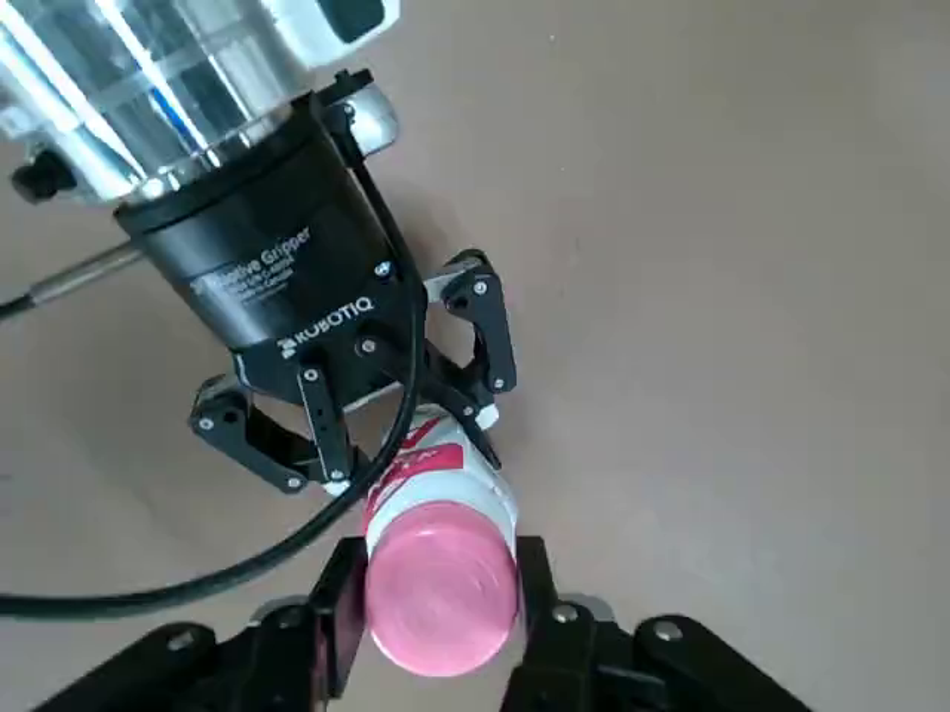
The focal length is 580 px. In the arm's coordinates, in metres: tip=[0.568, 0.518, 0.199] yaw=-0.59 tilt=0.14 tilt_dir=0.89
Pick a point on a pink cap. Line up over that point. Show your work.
Pink cap: pixel (437, 586)
Where the gripper would land: (445, 559)
Error right in the picture ≈ -0.001 m
Error up in the picture ≈ 0.002 m
Picture right, in the arm's axes = (cos(yaw), sin(yaw)) = (cos(-0.59), sin(-0.59)) = (0.831, -0.556)
Picture up, in the arm's axes = (-sin(yaw), cos(yaw)) = (0.556, 0.831)
Move = error right × picture right + error up × picture up = -0.001 × (0.831, -0.556) + 0.002 × (0.556, 0.831) = (0.000, 0.002) m
Target = tip + move = (0.568, 0.518) + (0.000, 0.002) = (0.568, 0.520) m
Distance to move = √(0.000² + 0.002²) = 0.002 m
Lined up before the move (within 0.02 m)? 0.002 < 0.02, so yes
